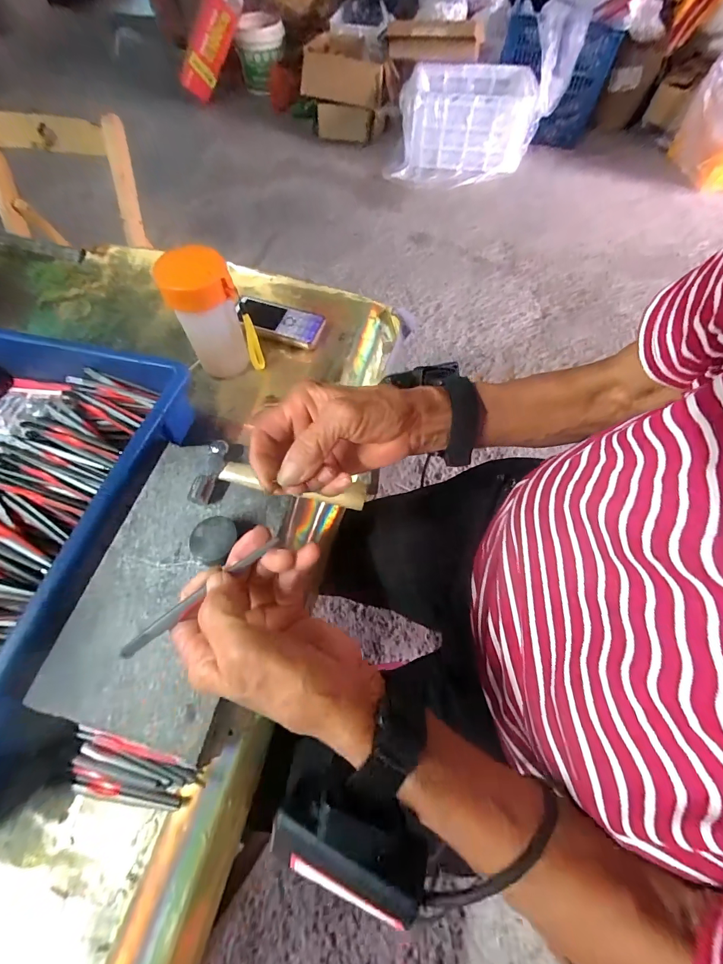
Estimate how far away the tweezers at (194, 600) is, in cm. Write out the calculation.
Opposite edges: (121, 657), (276, 538)
Actual size across the line of sight ≈ 11.1 cm
Size in pixels = √((276 - 121)² + (657 - 538)²) = 195 px
Focal length ≈ 390 px
Distance = focal length · actual size / size in pixels = 390 · 11.1 / 195 = 22.2 cm
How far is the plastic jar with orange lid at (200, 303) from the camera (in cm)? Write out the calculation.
Opposite edges: (181, 246), (229, 378)
Actual size across the line of sight ≈ 15.8 cm
Size in pixels = √((229 - 181)² + (378 - 246)²) = 140 px
Distance = focal length · actual size / size in pixels = 390 · 15.8 / 140 = 44.0 cm
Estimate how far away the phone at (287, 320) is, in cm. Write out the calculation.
Opposite edges: (238, 313), (321, 334)
Actual size across the line of sight ≈ 11.5 cm
Size in pixels = √((321 - 238)² + (334 - 313)²) = 86 px
Distance = focal length · actual size / size in pixels = 390 · 11.5 / 86 = 52.2 cm
